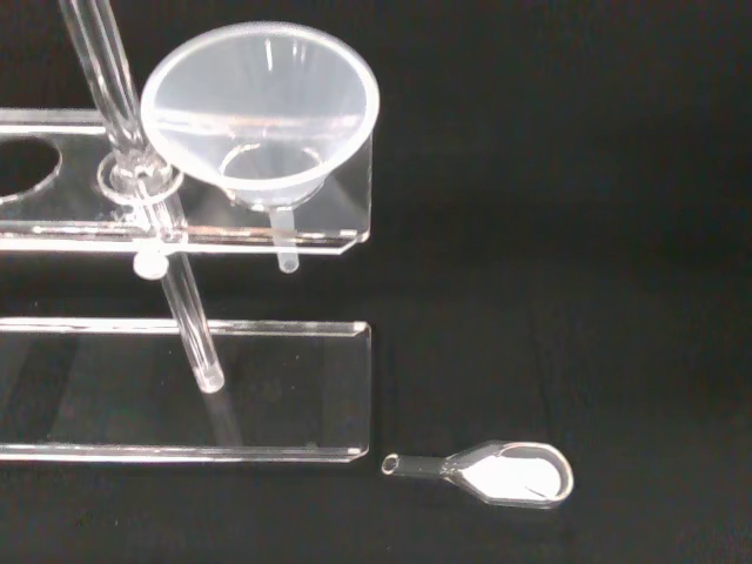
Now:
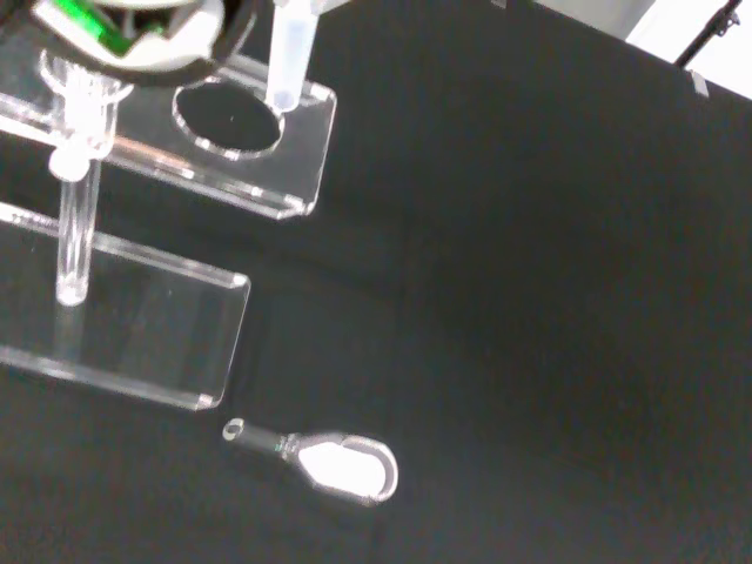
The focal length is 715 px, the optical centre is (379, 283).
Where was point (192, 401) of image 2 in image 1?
[343, 454]
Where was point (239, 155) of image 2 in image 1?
[290, 207]
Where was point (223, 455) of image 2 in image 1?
[388, 491]
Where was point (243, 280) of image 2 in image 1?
[363, 325]
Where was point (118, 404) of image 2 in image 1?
[278, 473]
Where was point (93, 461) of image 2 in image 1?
[270, 531]
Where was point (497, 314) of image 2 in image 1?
[629, 279]
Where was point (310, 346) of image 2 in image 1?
[443, 367]
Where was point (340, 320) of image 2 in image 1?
[465, 333]
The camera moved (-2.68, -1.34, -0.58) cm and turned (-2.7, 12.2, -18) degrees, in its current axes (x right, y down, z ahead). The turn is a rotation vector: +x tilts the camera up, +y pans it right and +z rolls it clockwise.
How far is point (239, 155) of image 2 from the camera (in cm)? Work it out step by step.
In image 1: (290, 207)
Lens distortion: small
With the camera's turn undone = (290, 207) rotated by (2.7, -12.2, 18) degrees = (166, 119)
Disparity in x = 166 − 239 = -73 px
Pixels from centre = 166 − 379 = -213 px
Depth = (focal length × move right − pixels from centre × move ahead) ÷ disparity = (715 × (-2.68) − (-213) × (-0.58)) ÷ (-73) = (-1916.2 − 123.54) ÷ (-73) = -2039.74 ÷ (-73) = 27.9 cm
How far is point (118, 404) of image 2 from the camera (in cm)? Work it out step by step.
In image 1: (278, 473)
Lens distortion: small
With the camera's turn undone = (278, 473) rotated by (2.7, -12.2, 18) degrees = (67, 382)
Disparity in x = 67 − 118 = -51 px
Pixels from centre = 67 − 379 = -312 px
Depth = (focal length × move right − pixels from centre × move ahead) ÷ disparity = (715 × (-2.68) − (-312) × (-0.58)) ÷ (-51) = (-1916.2 − 180.96) ÷ (-51) = -2097.16 ÷ (-51) = 41.1 cm
